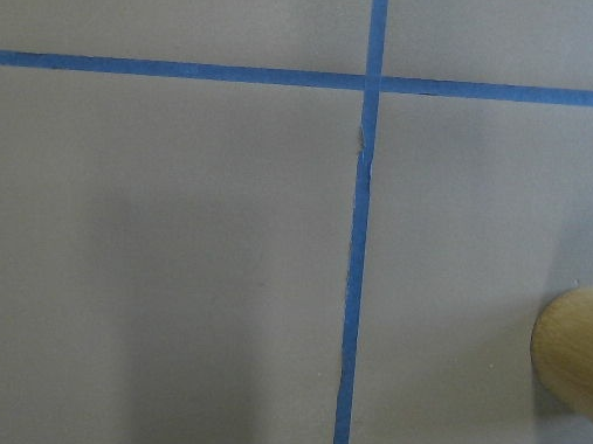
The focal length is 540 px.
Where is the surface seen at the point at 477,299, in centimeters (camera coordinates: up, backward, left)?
(-5.1, -35.4, -11.9)

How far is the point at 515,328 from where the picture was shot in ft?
1.16

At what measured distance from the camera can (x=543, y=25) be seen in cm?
35.2

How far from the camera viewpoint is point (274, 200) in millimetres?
359

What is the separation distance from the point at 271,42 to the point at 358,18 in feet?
0.19

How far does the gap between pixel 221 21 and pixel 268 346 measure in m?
0.22

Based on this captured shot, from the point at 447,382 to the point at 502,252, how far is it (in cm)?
9.3

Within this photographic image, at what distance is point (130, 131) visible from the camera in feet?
1.19

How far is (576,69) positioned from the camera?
1.152ft

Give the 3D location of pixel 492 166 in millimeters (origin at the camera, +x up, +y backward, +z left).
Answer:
(36, -353, -128)

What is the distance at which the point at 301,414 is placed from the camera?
0.36 meters

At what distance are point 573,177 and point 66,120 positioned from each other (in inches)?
13.26

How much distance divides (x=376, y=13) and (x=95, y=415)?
0.33m

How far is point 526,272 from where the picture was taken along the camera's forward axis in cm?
35.2

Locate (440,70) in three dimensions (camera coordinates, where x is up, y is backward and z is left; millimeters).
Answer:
(99, -355, -94)

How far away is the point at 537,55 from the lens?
0.35 m

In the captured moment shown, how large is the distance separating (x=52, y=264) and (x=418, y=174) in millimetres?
252

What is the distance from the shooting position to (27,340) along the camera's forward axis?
36.6cm
